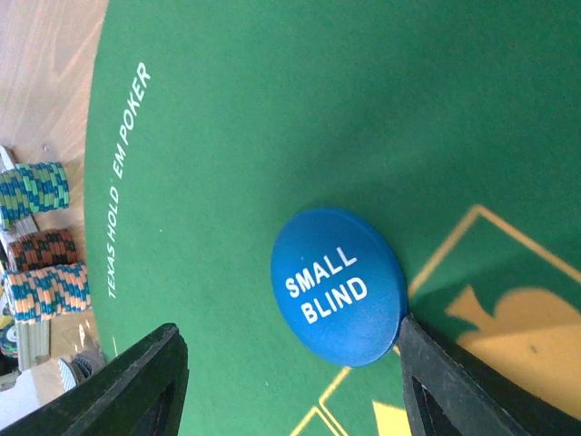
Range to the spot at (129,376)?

6.7 cm.

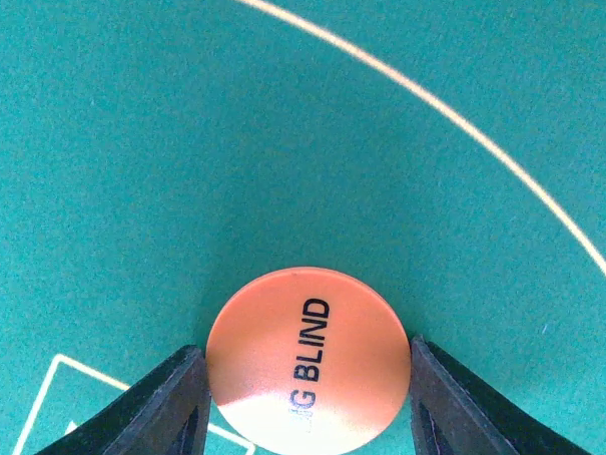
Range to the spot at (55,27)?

8.3 cm.

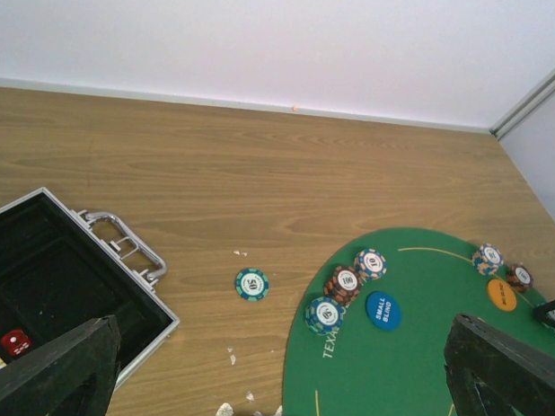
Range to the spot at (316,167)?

55.7 cm.

